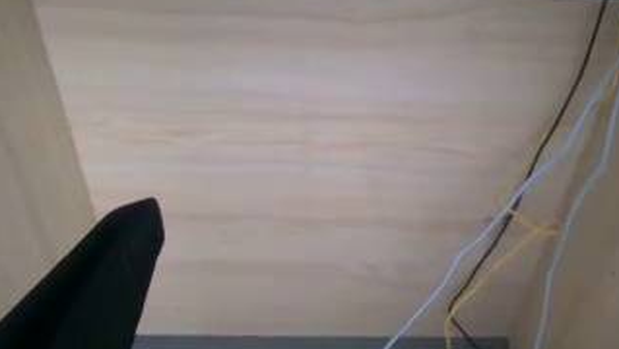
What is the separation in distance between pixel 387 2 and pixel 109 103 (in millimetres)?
408

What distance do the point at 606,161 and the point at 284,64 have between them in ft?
1.561

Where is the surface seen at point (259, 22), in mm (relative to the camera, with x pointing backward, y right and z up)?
(-867, -62, 191)

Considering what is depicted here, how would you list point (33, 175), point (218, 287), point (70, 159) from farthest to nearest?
point (218, 287) > point (70, 159) > point (33, 175)

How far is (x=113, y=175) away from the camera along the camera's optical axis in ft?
3.398

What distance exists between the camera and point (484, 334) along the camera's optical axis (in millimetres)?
1273

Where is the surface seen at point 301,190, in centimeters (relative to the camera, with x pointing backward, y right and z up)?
(-105.2, -1.0, -3.1)

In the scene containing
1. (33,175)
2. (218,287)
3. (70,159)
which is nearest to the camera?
(33,175)

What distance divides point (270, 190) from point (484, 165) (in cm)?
34.1

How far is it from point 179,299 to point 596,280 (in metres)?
0.742

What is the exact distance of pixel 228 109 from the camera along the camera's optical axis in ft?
3.130

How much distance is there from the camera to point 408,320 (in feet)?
4.127

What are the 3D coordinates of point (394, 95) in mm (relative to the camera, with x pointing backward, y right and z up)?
(-934, 123, 108)

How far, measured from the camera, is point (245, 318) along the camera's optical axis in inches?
49.78

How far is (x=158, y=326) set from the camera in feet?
4.220

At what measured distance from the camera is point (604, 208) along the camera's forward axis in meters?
0.906

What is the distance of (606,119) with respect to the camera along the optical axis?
90.6cm

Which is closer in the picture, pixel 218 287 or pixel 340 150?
pixel 340 150

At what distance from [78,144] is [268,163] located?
27.7 cm

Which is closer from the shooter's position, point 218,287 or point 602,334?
point 602,334

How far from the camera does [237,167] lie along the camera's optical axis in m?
1.020

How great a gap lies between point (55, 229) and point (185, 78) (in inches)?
10.76

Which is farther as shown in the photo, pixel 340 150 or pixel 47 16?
pixel 340 150
